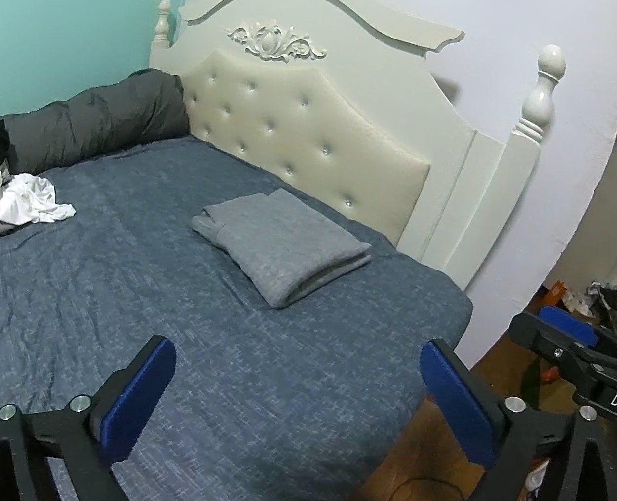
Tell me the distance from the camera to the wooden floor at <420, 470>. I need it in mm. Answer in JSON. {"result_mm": 695}
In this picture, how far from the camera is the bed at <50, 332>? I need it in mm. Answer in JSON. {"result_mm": 340}
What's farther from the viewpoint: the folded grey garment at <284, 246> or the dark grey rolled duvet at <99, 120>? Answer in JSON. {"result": "dark grey rolled duvet"}
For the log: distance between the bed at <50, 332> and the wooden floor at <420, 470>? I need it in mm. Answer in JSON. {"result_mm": 981}
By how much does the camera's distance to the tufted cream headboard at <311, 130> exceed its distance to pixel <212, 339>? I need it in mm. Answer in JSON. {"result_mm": 313}
